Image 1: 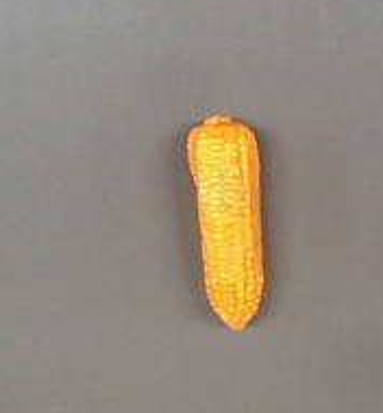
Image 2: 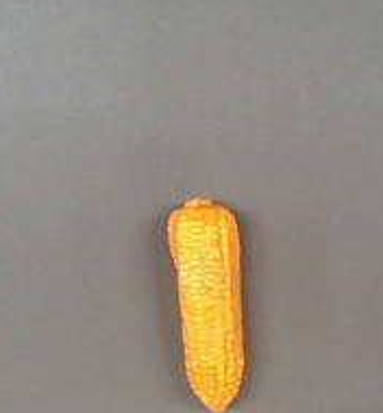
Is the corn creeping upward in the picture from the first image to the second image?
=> no
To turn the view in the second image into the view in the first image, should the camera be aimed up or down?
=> down
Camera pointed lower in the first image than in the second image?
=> yes
